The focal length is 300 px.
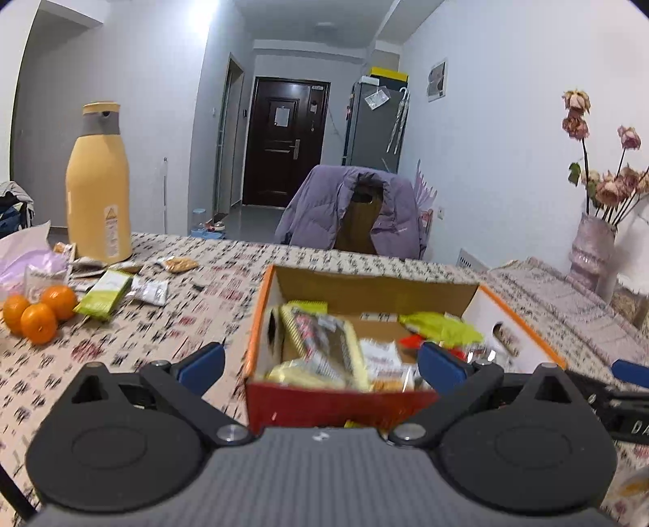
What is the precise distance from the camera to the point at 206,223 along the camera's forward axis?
304.3 cm

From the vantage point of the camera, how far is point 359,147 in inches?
114.03

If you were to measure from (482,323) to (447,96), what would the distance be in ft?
6.684

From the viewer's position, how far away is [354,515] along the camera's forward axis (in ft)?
0.121

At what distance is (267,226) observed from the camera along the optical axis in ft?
11.799

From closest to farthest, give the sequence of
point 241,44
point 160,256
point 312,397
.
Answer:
point 312,397 < point 160,256 < point 241,44

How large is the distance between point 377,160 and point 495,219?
1896mm

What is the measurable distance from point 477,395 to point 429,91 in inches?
105.58

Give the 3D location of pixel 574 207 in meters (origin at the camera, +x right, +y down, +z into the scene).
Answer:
(0.876, -0.219, 0.764)

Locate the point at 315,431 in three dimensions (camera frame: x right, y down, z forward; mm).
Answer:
(-1, 35, 60)

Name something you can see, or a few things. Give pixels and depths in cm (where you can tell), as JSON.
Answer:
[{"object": "crumpled bag", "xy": [24, 260]}, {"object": "purple jacket", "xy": [316, 206], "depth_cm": 120.0}, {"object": "open cardboard box", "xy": [260, 316], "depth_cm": 27.7}, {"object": "yellow bottle", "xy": [98, 183], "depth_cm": 41.0}]

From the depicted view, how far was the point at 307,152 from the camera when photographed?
4.465 metres

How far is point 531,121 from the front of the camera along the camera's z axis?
3.155 feet

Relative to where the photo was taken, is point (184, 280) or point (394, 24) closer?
point (184, 280)

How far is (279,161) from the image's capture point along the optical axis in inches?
176.60

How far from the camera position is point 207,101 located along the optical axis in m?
2.485

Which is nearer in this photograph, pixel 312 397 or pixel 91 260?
pixel 312 397

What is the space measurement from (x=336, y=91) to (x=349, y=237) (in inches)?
151.57
